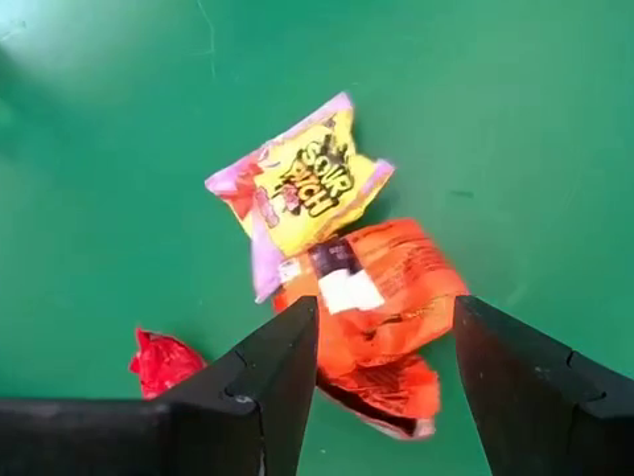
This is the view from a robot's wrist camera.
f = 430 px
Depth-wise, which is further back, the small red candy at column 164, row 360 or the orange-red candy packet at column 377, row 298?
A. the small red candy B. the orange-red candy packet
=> A
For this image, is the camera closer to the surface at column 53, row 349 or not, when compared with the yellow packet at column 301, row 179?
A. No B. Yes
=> A
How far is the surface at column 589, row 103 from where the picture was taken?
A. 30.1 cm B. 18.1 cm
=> B
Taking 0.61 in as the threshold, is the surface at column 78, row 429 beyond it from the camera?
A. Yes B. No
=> A
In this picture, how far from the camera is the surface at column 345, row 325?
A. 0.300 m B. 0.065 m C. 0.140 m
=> C
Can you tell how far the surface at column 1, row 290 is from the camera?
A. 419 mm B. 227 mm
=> B
